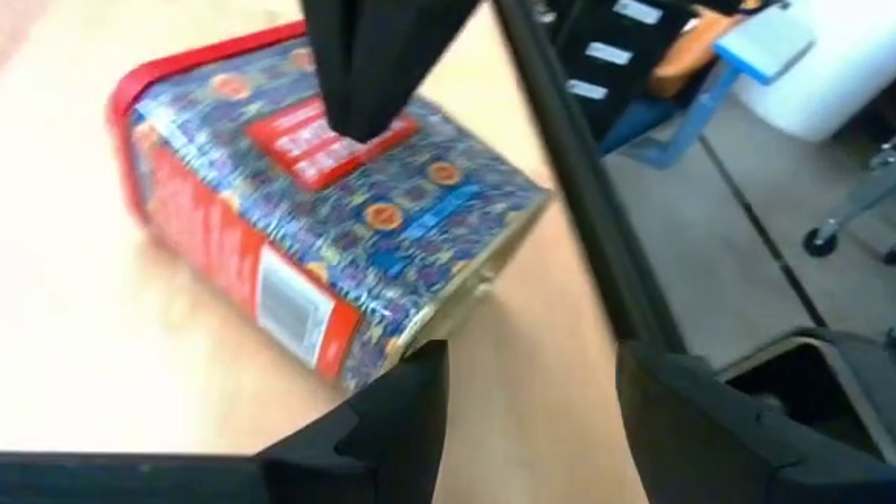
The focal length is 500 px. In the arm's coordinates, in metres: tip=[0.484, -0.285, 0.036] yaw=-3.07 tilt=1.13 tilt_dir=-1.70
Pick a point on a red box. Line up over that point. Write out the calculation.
Red box: pixel (320, 194)
Where the gripper would land: (463, 426)
Offset right in the image ≈ -0.049 m
Offset up in the image ≈ 0.020 m
Image right, in the arm's axes = (cos(yaw), sin(yaw)) = (cos(-3.07), sin(-3.07)) = (-0.997, -0.072)
Image up, in the arm's axes = (-sin(yaw), cos(yaw)) = (0.072, -0.997)
Move = offset right × image right + offset up × image up = -0.049 × (-0.997, -0.072) + 0.020 × (0.072, -0.997) = (0.050, -0.016) m
Goal = tip + move = (0.484, -0.285) + (0.050, -0.016) = (0.534, -0.301) m
Length of the move = √(0.050² + (-0.016)²) = 0.052 m
Lined up before the move (within 0.02 m)? 0.052 ≥ 0.02, so no
